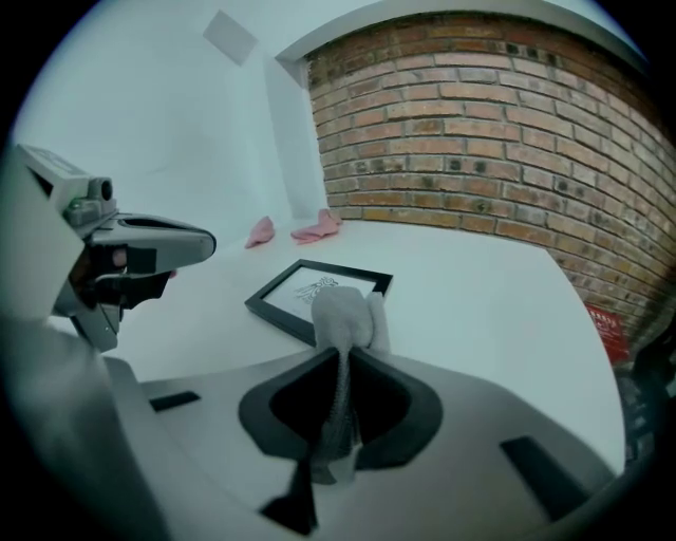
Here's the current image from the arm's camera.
Input: Work out how far the spot at pixel (394, 299) is from the camera's viewpoint. Measure in cm.
Output: 17.2 centimeters.
Input: For the log: distance between the cloth seen at (341, 314) and the spot at pixel (339, 150), in cm?
Output: 65.4 centimeters.
Input: Measure the straight-line distance from the spot at pixel (394, 299) to the spot at pixel (472, 258). Measure in cm.
Output: 16.4 centimeters.
Input: Could you work out the distance between the spot at pixel (424, 325) and the spot at pixel (278, 348), in cm?
Output: 14.0 centimeters.
Input: camera to the cloth seen at (341, 314) longer than camera to the spot at pixel (472, 258)? (Y/N)
Output: N.
Input: Which is the more faraway one, the spot at pixel (339, 150) or the spot at pixel (424, 325)?
Output: The spot at pixel (339, 150).
